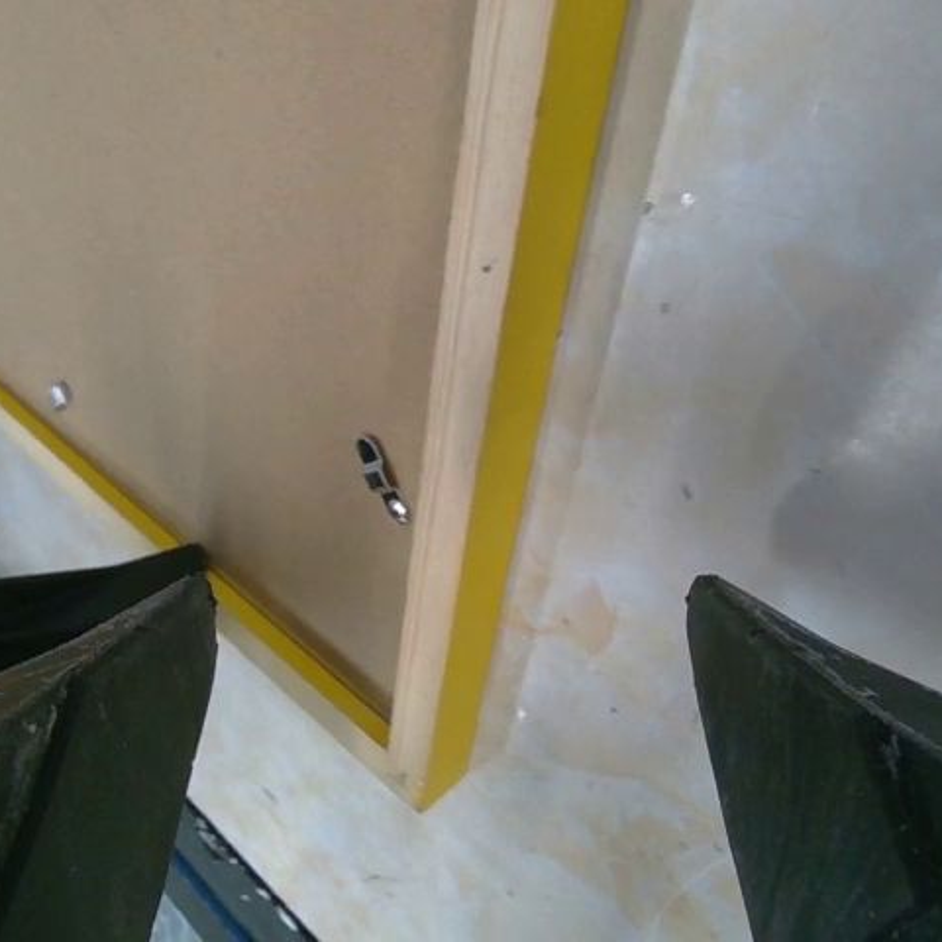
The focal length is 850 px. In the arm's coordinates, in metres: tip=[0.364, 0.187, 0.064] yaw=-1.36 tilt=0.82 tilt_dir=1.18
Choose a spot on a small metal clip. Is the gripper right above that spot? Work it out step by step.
Small metal clip: pixel (373, 466)
Where the gripper would land: (604, 500)
Error right in the picture ≈ -0.062 m
Error up in the picture ≈ -0.008 m, after correcting for the viewing angle (in raw pixels, the point is above the landing spot)
Picture right, in the arm's axes = (cos(yaw), sin(yaw)) = (cos(-1.36), sin(-1.36)) = (0.209, -0.978)
Picture up, in the arm's axes = (-sin(yaw), cos(yaw)) = (0.978, 0.209)
Move = error right × picture right + error up × picture up = -0.062 × (0.209, -0.978) + (-0.008) × (0.978, 0.209) = (-0.021, 0.059) m
Goal = tip + move = (0.364, 0.187) + (-0.021, 0.059) = (0.343, 0.246) m
Distance to move = √((-0.021)² + 0.059²) = 0.063 m
Lined up (within 0.02 m)? 0.063 ≥ 0.02, so no
